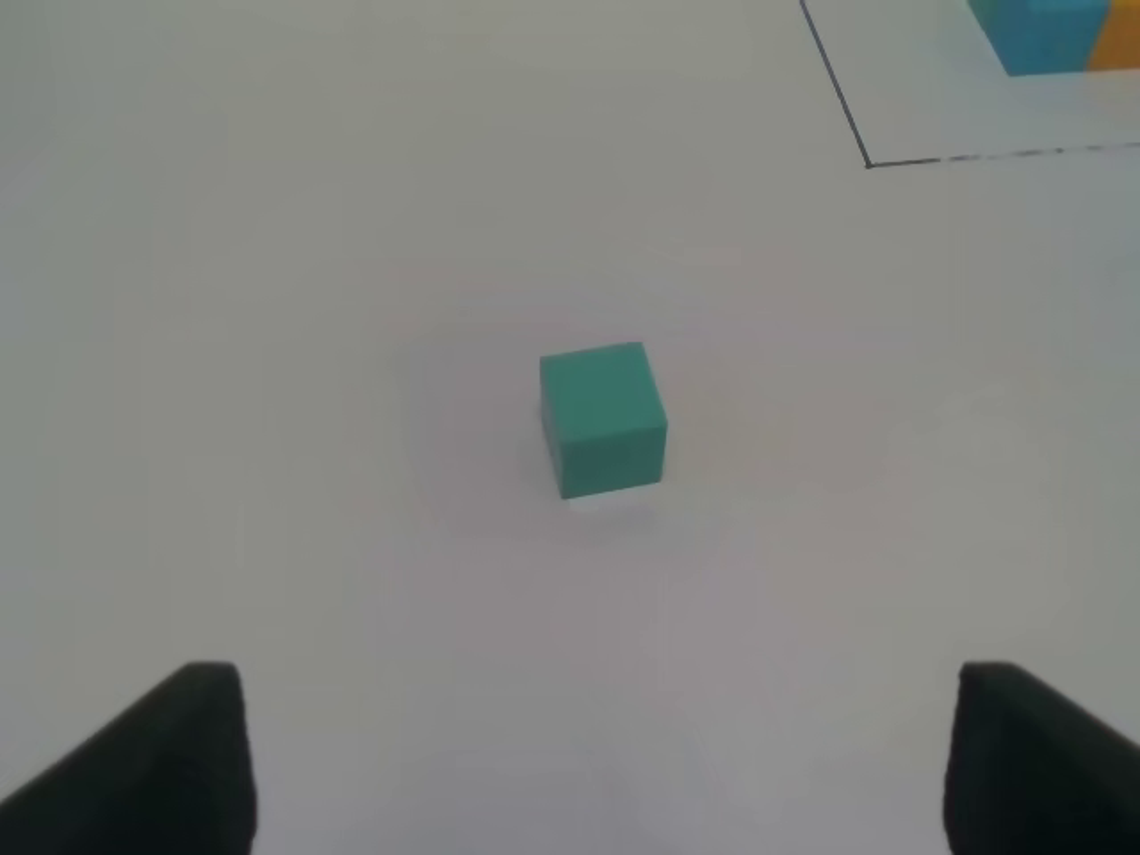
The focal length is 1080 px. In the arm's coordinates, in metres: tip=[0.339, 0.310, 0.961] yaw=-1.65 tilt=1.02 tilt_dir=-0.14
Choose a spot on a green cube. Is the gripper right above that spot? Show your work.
Green cube: pixel (604, 423)
Where the gripper would land: below the image
Error right in the image ≈ 0.023 m
Error up in the image ≈ 0.175 m
Image right, in the arm's axes = (cos(yaw), sin(yaw)) = (cos(-1.65), sin(-1.65)) = (-0.079, -0.997)
Image up, in the arm's axes = (-sin(yaw), cos(yaw)) = (0.997, -0.079)
Move = error right · image right + error up · image up = 0.023 · (-0.079, -0.997) + 0.175 · (0.997, -0.079) = (0.173, -0.037) m
New position = tip + move = (0.339, 0.310) + (0.173, -0.037) = (0.512, 0.273) m
Length of the move = √(0.173² + (-0.037)²) = 0.177 m
Lined up (within 0.02 m)? 0.177 ≥ 0.02, so no
